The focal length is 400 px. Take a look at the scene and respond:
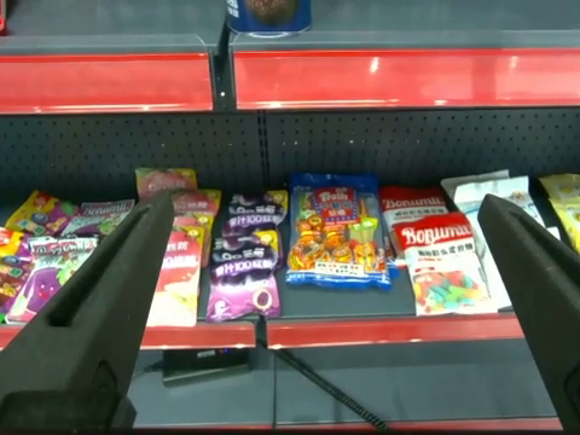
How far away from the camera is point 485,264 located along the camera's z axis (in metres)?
0.622

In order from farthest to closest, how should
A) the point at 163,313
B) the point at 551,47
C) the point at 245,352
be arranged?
the point at 245,352, the point at 163,313, the point at 551,47

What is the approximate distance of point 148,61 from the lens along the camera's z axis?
0.285 metres

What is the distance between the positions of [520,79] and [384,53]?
4.05 inches

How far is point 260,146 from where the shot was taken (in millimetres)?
716

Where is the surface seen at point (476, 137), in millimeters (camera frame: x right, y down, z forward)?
(344, -147, 719)

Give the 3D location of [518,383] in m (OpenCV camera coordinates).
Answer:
(0.540, 0.392, 0.906)

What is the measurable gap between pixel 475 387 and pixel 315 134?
68.9cm

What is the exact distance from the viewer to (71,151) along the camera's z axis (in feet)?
2.365

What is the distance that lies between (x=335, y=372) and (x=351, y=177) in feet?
1.521

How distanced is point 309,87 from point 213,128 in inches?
17.20

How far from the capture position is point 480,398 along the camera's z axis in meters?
0.881

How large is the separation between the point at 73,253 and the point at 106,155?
19.3 cm

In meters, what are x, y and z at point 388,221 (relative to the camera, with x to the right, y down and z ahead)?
(0.170, 0.008, 0.676)

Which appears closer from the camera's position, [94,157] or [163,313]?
[163,313]

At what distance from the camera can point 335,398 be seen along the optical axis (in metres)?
0.861

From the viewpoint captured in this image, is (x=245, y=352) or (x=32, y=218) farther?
(x=245, y=352)

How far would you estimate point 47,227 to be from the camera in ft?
2.317

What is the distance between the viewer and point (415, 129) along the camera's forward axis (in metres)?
0.705

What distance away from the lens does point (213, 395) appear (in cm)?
86.4

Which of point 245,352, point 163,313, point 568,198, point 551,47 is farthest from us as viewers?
point 245,352

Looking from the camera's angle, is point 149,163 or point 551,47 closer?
point 551,47

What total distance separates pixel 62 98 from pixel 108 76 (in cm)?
4.1
